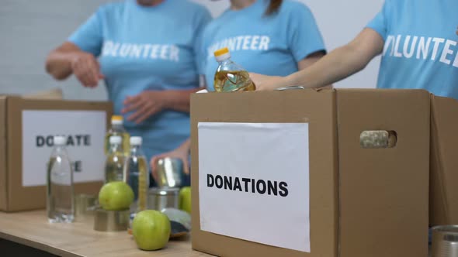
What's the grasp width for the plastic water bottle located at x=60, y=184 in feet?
0.2 feet.
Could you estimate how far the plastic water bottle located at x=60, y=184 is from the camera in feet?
7.3 feet.
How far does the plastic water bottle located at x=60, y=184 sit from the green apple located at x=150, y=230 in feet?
1.7 feet.
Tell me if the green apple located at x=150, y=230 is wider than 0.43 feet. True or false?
False.
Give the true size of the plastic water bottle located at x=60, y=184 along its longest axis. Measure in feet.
0.7 feet.
